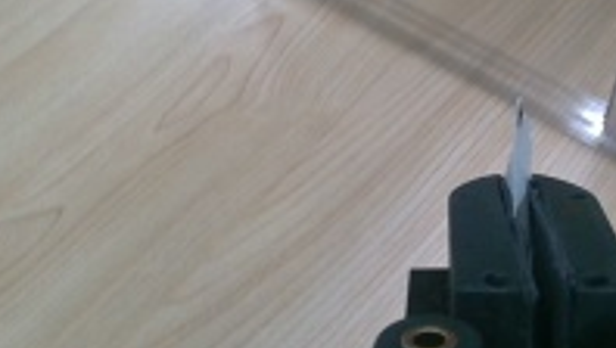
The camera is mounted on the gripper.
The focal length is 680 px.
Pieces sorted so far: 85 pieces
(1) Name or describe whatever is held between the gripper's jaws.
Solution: A thin, pale, pointed piece
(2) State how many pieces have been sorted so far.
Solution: 85 pieces
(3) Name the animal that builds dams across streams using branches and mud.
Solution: The beaver
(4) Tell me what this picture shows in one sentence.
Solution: A black gripper holds a thin, pale, pointed piece above a light wood-grain surface.
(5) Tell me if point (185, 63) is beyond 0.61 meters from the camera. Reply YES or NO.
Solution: NO
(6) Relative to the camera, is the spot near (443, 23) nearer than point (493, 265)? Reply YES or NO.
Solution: NO
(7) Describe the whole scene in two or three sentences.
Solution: A light surface with a wood-grain pattern fills most of the view. The black jaws of a gripper are at the lower right, with a thin, pale, pointed piece between them. A clear, shiny strip or edge runs diagonally across the upper right.
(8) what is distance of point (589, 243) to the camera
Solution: 0.082 meters from the camera.
